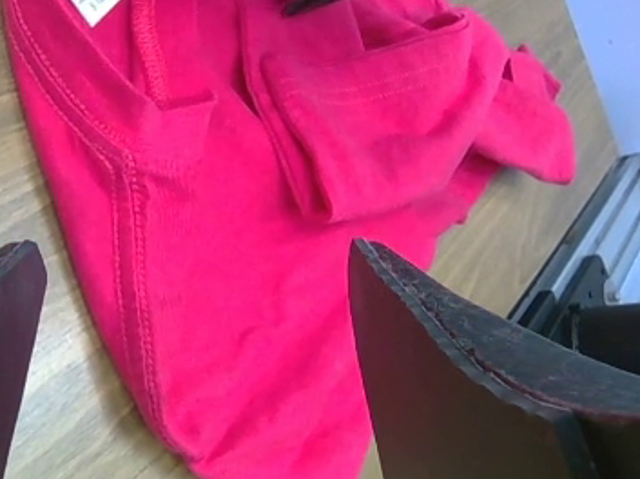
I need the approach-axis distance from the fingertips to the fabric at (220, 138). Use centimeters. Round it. 12cm in the pointing direction.
